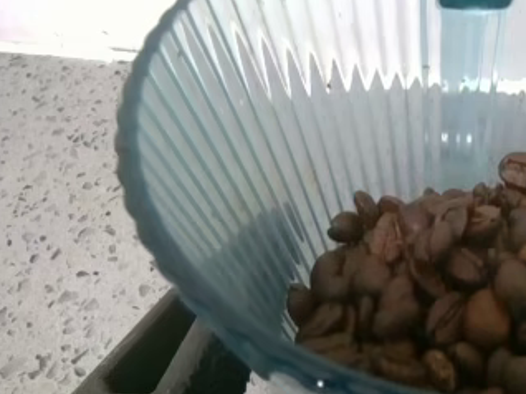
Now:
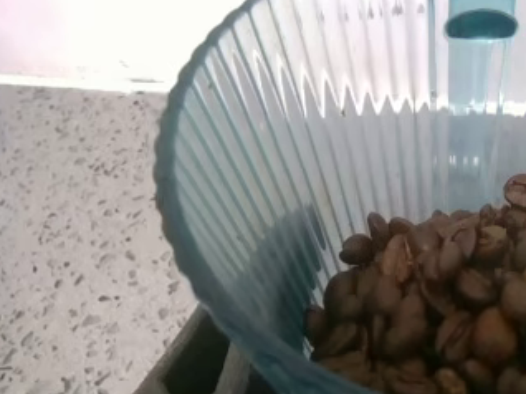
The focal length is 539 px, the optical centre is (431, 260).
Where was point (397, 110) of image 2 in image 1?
[387, 85]
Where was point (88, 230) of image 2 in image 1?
[66, 204]
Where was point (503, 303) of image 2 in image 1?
[496, 285]
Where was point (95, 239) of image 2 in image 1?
[73, 212]
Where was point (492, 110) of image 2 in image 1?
[485, 87]
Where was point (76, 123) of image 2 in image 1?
[55, 92]
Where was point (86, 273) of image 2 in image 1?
[64, 248]
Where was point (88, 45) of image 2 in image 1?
[66, 10]
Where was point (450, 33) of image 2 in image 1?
[443, 4]
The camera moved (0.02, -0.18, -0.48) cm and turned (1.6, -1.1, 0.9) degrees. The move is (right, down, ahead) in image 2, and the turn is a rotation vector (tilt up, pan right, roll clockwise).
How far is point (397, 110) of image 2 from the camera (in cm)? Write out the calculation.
Same point in image 1: (387, 85)
Lens distortion: small
Corrected for the turn = (387, 85) rotated by (-1.6, 1.1, -0.9) degrees = (395, 102)
Shift in y = 102 - 110 = -8 px, too small to triangulate
Depth ≈ 13.6 cm
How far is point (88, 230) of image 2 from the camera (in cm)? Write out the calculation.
Same point in image 1: (66, 204)
Lens distortion: small
Corrected for the turn = (66, 204) rotated by (-1.6, 1.1, -0.9) degrees = (81, 225)
Shift in x = 81 - 88 = -7 px, too small to triangulate
Depth ≈ 19.4 cm
